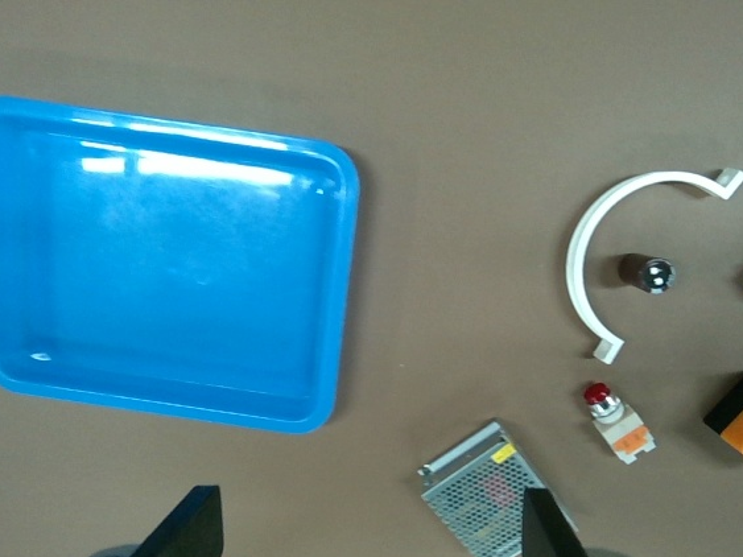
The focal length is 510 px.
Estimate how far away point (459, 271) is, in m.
0.475
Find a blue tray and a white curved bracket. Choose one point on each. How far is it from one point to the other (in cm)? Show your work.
Blue tray: at (164, 260), depth: about 47.5 cm
White curved bracket: at (730, 178), depth: about 43.3 cm
Difference across the image: about 50.7 cm
Depth difference = 47.5 - 43.3 = 4.2 cm
Distance = sqrt(difference across the image^2 + depth difference^2) = sqrt(50.7^2 + 4.2^2) = 50.9 cm
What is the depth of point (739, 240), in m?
0.464
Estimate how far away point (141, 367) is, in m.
0.501
